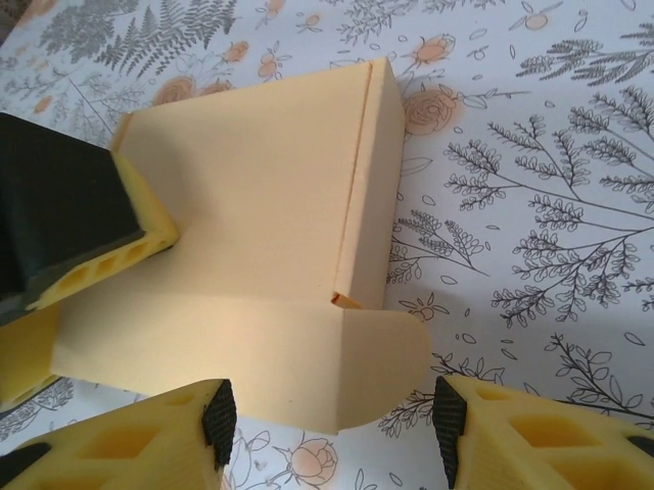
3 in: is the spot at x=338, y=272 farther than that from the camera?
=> Yes
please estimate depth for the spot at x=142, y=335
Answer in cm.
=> 16.0 cm
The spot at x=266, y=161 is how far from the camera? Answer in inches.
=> 6.3 in
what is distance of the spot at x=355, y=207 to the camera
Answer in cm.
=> 13.7 cm
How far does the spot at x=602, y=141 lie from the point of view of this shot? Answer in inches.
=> 6.0 in
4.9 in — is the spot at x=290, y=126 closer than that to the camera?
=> No
